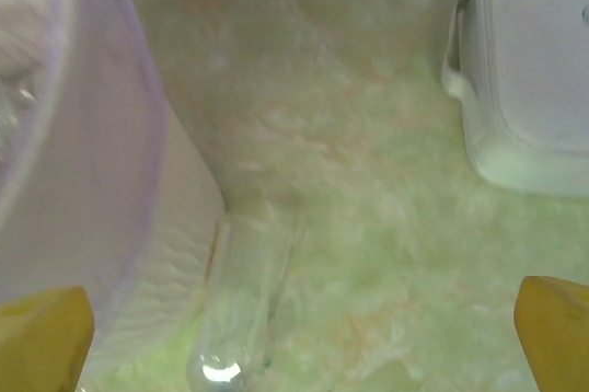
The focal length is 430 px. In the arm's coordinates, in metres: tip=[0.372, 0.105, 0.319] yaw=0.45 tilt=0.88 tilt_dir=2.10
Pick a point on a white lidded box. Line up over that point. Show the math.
White lidded box: pixel (554, 59)
Going straight down, the gripper lands at: (337, 328)
Gap right in the picture ≈ 0.188 m
Gap up in the picture ≈ 0.192 m
Picture right, in the arm's axes = (cos(yaw), sin(yaw)) = (cos(0.45), sin(0.45)) = (0.900, 0.435)
Picture up, in the arm's axes = (-sin(yaw), cos(yaw)) = (-0.435, 0.900)
Move = gap right * picture right + gap up * picture up = 0.188 * (0.900, 0.435) + 0.192 * (-0.435, 0.900) = (0.086, 0.255) m
Target = tip + move = (0.372, 0.105) + (0.086, 0.255) = (0.458, 0.360) m
Length of the move = sqrt(0.086^2 + 0.255^2) = 0.269 m
Already lined up (within 0.02 m)? 0.269 >= 0.02, so no
